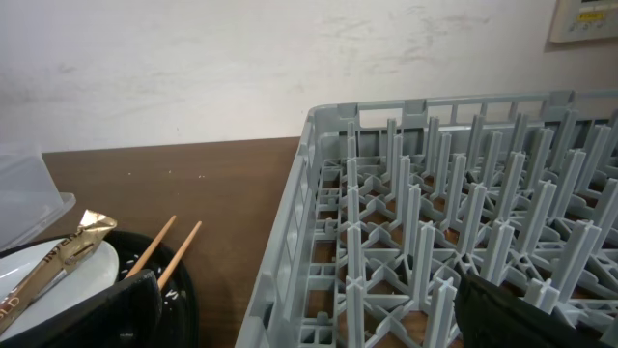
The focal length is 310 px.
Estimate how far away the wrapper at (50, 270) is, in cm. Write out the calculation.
True size ≈ 3.0 cm
Opposite edges: (41, 261), (61, 280)
Size in pixels = √((61 − 41)² + (280 − 261)²) = 28 px
Distance from the camera = focal length × true size / size in pixels = 310 × 3.0 / 28 = 33.2 cm
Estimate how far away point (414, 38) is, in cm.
53.5
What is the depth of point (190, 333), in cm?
26.3
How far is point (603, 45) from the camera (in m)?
0.516
